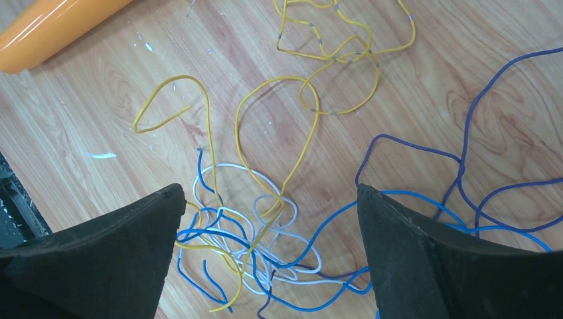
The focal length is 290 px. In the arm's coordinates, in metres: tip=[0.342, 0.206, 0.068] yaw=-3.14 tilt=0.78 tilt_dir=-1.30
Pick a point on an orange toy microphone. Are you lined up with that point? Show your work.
Orange toy microphone: pixel (53, 22)
Spot straight below the gripper: (289, 175)
Gap right in the image ≈ -0.173 m
Gap up in the image ≈ 0.110 m
Image right, in the arm's axes = (cos(yaw), sin(yaw)) = (cos(-3.14), sin(-3.14)) = (-1.000, -0.002)
Image up, in the arm's axes = (-sin(yaw), cos(yaw)) = (0.002, -1.000)
Move = gap right · image right + gap up · image up = -0.173 · (-1.000, -0.002) + 0.110 · (0.002, -1.000) = (0.173, -0.110) m
Target = tip + move = (0.342, 0.206) + (0.173, -0.110) = (0.515, 0.096) m
Length of the move = √(0.173² + (-0.110)²) = 0.205 m
Lined up (within 0.02 m)? 0.205 ≥ 0.02, so no
